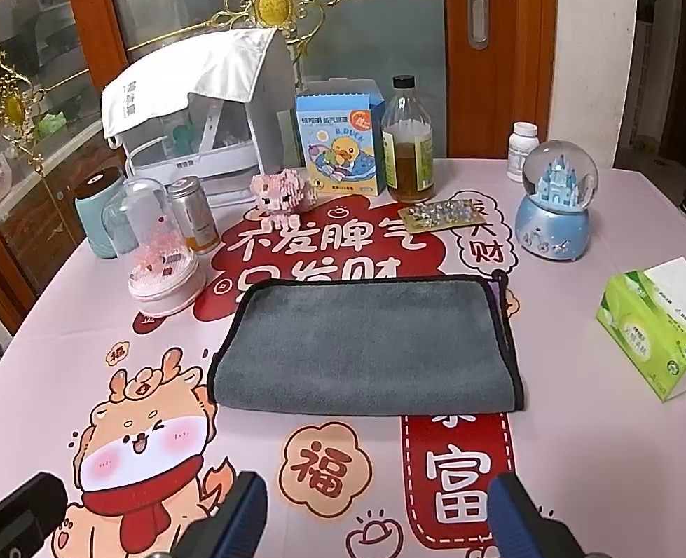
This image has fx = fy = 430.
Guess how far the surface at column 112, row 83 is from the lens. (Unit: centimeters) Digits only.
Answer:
61.2
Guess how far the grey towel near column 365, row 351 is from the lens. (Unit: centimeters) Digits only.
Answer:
42.6
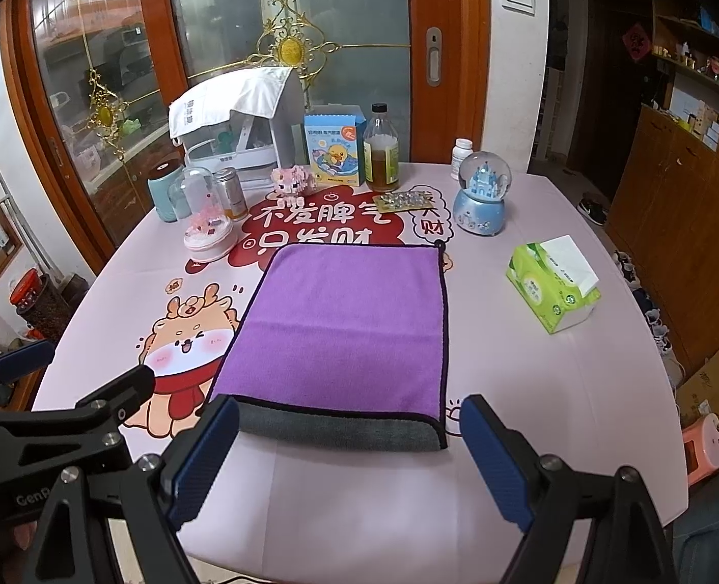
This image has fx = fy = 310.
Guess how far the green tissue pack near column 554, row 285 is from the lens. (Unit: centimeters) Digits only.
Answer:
37.7
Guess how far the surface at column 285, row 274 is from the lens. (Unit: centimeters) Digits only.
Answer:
49.4
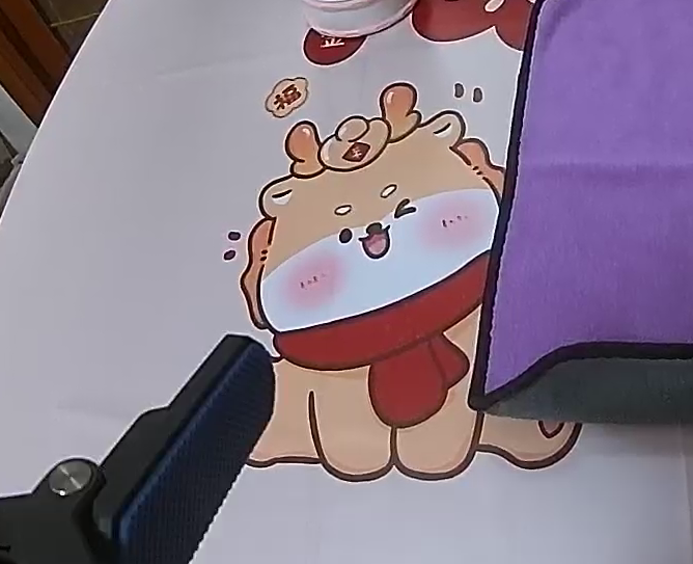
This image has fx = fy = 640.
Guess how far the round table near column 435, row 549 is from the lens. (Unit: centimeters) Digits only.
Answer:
31.2
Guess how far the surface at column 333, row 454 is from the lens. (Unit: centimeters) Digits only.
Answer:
35.1
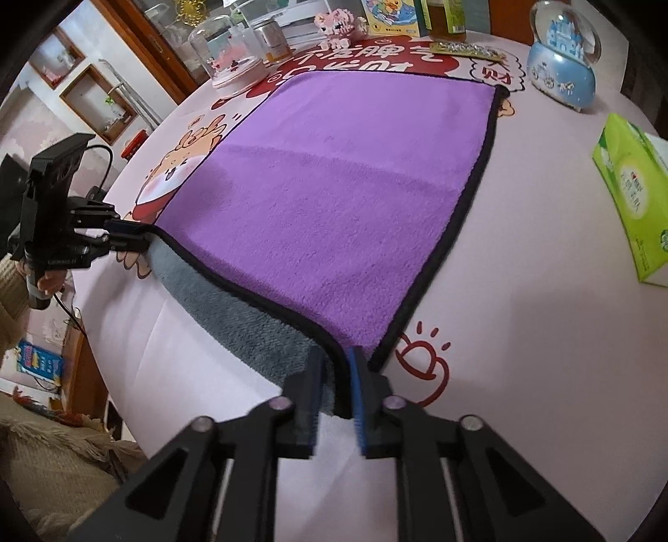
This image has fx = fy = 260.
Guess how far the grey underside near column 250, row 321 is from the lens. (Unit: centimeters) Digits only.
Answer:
14.0
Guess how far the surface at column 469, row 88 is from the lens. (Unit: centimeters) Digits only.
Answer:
18.3
